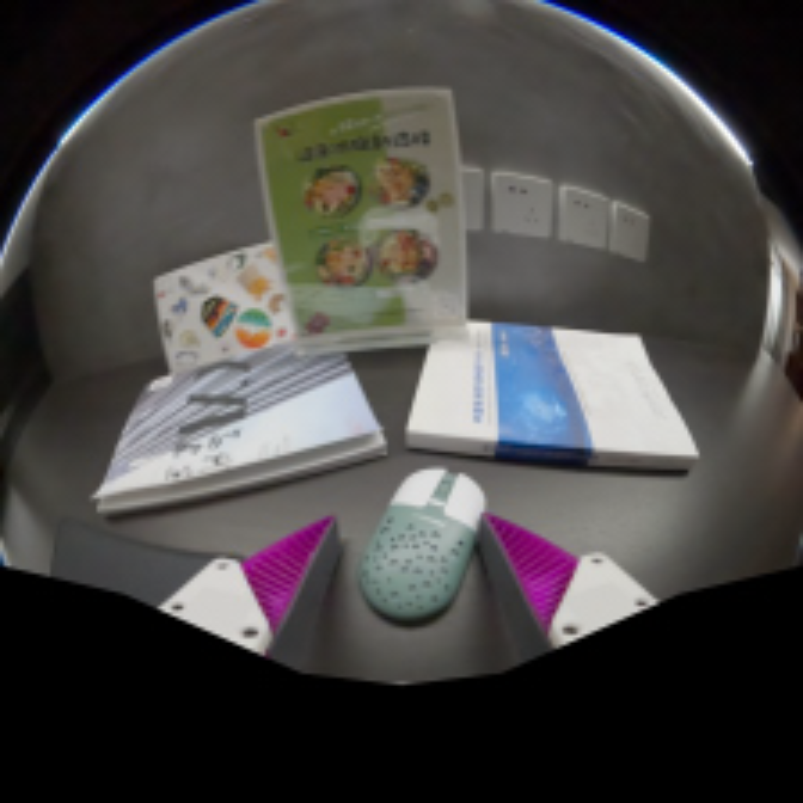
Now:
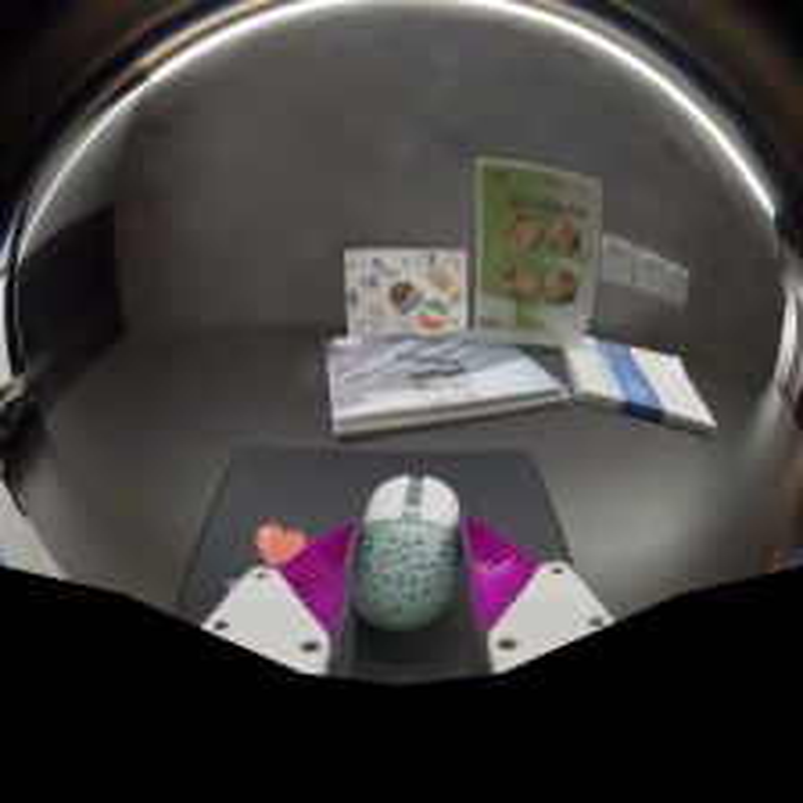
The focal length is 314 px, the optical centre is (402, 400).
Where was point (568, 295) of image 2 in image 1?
[423, 265]
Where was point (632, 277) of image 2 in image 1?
[552, 224]
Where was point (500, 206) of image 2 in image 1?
[289, 167]
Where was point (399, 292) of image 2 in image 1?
[210, 310]
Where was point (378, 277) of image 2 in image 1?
[187, 299]
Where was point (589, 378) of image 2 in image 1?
[437, 402]
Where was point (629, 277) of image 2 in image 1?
[546, 225]
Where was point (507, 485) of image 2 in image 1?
hidden
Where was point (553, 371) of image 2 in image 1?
[397, 388]
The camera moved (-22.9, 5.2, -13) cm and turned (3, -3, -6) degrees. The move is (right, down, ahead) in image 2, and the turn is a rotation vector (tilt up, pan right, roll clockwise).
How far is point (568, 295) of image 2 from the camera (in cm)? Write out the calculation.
Match in image 1: (423, 265)
Lens distortion: too large to triangulate
Depth by eye ≈ 46.1 cm
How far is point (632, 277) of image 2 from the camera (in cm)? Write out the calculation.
Match in image 1: (552, 224)
Lens distortion: too large to triangulate
Depth by eye ≈ 48.2 cm
